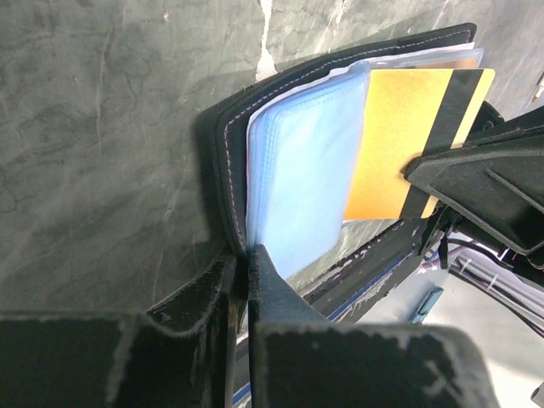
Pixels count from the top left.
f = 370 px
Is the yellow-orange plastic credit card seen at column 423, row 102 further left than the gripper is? Nope.
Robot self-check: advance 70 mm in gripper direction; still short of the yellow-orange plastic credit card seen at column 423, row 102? Nope.
